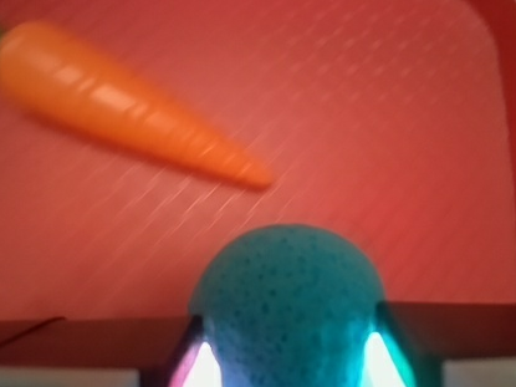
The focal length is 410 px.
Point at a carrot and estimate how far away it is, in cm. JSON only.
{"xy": [115, 102], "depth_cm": 13.6}
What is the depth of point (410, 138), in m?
0.174
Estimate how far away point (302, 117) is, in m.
0.166
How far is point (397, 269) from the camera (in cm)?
16.8
